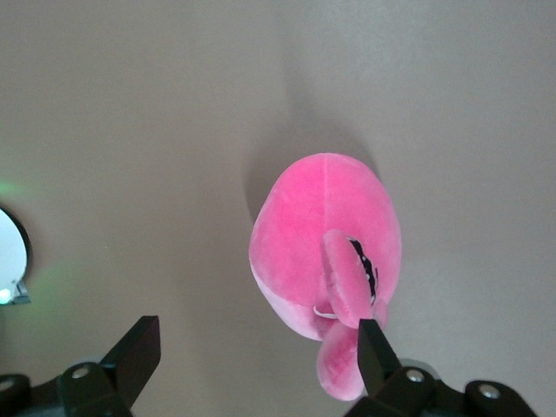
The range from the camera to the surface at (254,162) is 15.3 inches.
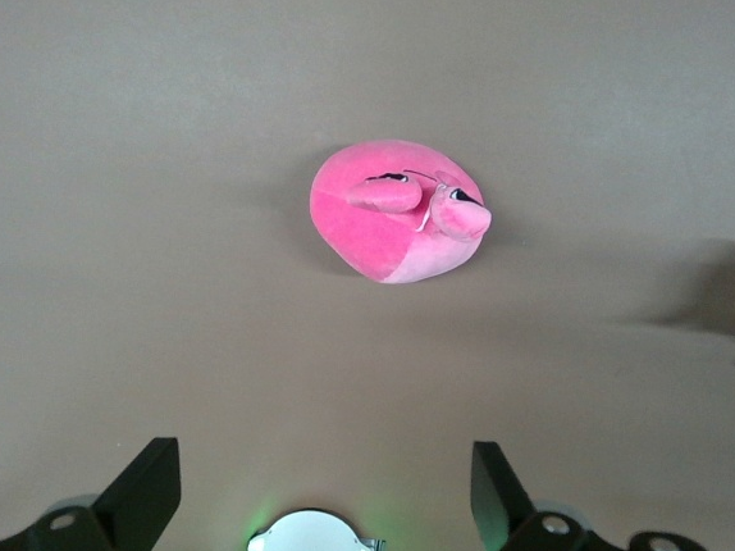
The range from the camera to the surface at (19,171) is 23.2 inches.
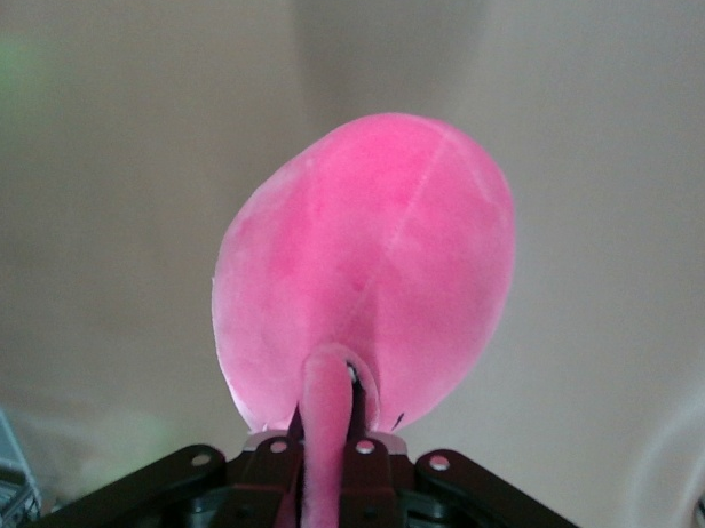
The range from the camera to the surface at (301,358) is 5.9 inches.
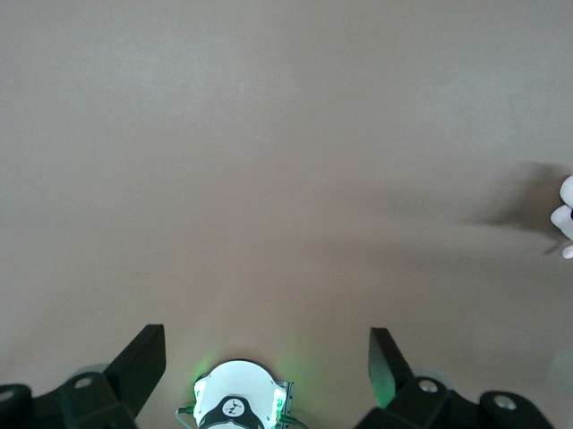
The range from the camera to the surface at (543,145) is 22.1 inches.
